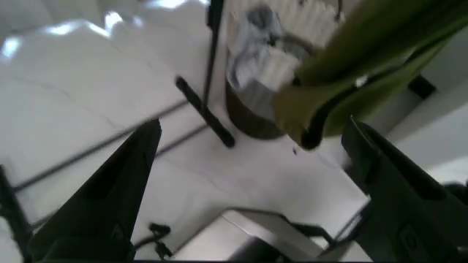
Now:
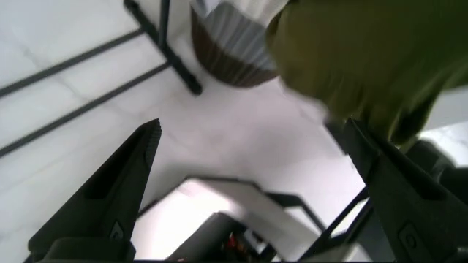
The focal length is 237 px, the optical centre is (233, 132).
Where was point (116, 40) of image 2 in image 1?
[169, 109]
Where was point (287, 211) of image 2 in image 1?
[311, 240]
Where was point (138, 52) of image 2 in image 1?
[184, 116]
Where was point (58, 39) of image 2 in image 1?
[129, 111]
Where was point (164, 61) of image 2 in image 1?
[203, 123]
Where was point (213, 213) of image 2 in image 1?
[250, 237]
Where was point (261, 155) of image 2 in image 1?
[288, 198]
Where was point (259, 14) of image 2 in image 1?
[276, 86]
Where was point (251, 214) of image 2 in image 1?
[281, 241]
